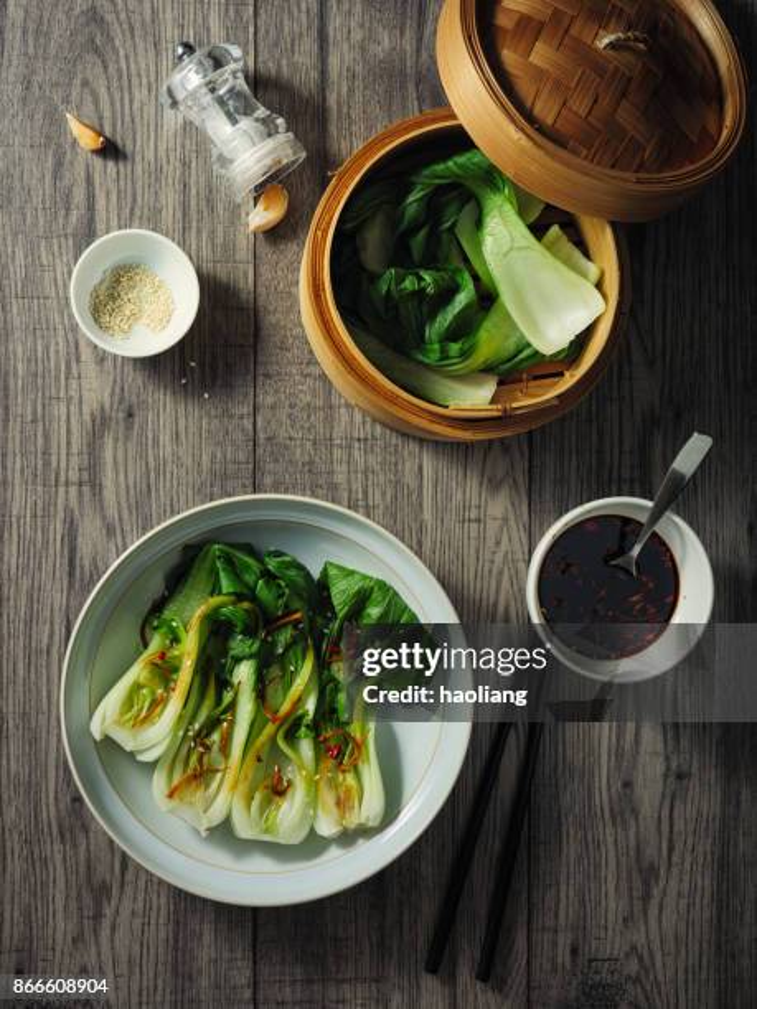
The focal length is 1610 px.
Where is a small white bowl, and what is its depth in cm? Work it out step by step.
Location: (680, 619)
Endpoints: (531, 563), (708, 619)
Span in the image = sqrt((708 - 531)^2 + (619 - 563)^2) = 186 px
Physical span: about 11.1 cm
Depth = focal length * physical span / span in the image = 1610 * 11.1 / 186 = 96.1 cm
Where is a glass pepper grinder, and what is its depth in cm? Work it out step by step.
Location: (231, 119)
Endpoints: (178, 43), (274, 180)
Span in the image = sqrt((274 - 178)^2 + (180 - 43)^2) = 167 px
Physical span: about 10.0 cm
Depth = focal length * physical span / span in the image = 1610 * 10.0 / 167 = 96.4 cm
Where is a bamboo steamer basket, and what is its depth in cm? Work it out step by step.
Location: (393, 399)
Endpoints: (320, 205), (571, 406)
Span in the image = sqrt((571 - 320)^2 + (406 - 205)^2) = 322 px
Physical span: about 18.6 cm
Depth = focal length * physical span / span in the image = 1610 * 18.6 / 322 = 93.0 cm
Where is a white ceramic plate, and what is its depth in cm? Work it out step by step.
Location: (127, 782)
Endpoints: (220, 502), (279, 904)
Span in the image = sqrt((279 - 220)^2 + (904 - 502)^2) = 406 px
Physical span: about 23.8 cm
Depth = focal length * physical span / span in the image = 1610 * 23.8 / 406 = 94.4 cm
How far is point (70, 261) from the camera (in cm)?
99.2
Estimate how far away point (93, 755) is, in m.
0.935
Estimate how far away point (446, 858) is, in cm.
100.0
